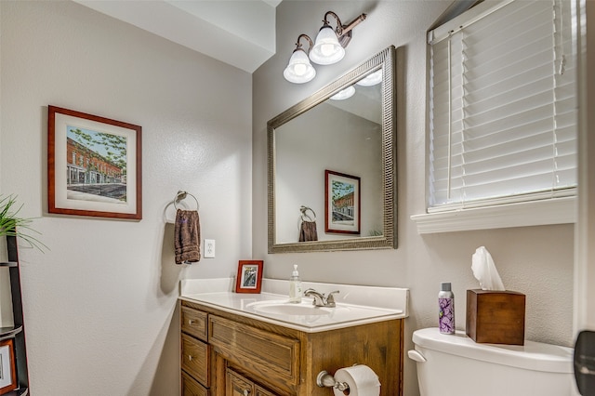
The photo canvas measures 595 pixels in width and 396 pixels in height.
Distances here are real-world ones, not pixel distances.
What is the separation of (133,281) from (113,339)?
11.9 inches

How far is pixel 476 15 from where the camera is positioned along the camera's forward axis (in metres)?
1.28

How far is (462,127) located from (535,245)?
483 millimetres

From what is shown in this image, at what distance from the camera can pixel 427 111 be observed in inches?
56.1

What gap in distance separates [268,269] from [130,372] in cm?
92

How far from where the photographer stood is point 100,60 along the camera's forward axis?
194 cm

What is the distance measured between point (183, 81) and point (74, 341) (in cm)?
155

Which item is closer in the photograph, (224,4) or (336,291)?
(336,291)

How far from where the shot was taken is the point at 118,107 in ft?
6.48

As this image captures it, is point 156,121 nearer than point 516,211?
No

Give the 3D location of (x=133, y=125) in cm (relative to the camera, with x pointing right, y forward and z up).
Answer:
(-91, 200, 40)

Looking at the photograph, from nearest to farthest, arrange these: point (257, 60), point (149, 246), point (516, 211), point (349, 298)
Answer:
point (516, 211)
point (349, 298)
point (149, 246)
point (257, 60)

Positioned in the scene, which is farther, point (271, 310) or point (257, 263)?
point (257, 263)

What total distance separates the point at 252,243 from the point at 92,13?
63.3 inches

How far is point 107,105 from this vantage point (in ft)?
6.37

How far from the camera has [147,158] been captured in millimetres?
2051

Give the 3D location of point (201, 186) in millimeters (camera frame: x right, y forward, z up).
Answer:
(-603, 2250, 73)

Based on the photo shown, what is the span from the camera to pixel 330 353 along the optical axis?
1.19m

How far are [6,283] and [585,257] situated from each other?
2.03 m

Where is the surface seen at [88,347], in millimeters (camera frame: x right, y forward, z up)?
(-1038, 1786, -742)

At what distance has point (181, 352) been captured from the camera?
81.0 inches

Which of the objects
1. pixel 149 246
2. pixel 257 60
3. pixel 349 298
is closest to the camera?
pixel 349 298

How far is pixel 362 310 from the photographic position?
148 cm
